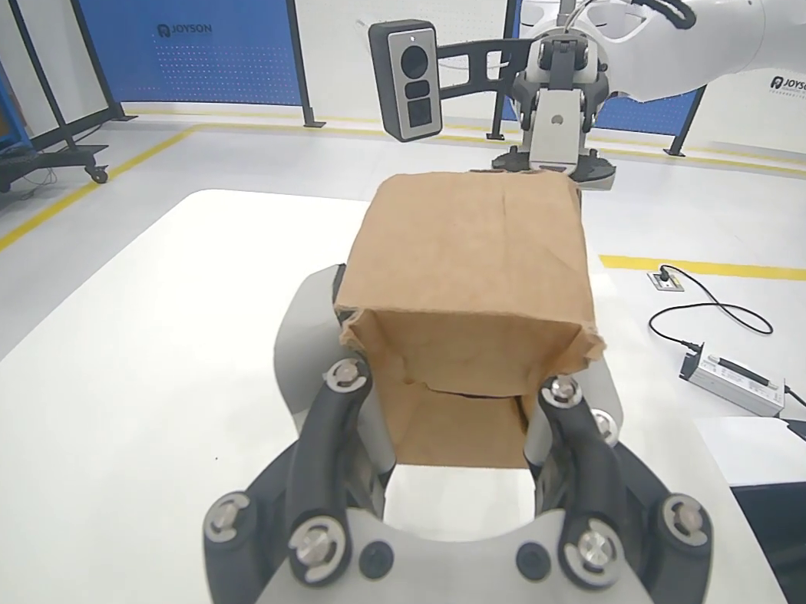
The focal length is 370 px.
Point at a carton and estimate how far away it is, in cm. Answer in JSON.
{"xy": [470, 258], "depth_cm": 10.7}
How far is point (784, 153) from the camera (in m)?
2.901
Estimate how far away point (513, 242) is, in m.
0.111
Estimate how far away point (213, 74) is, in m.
2.483
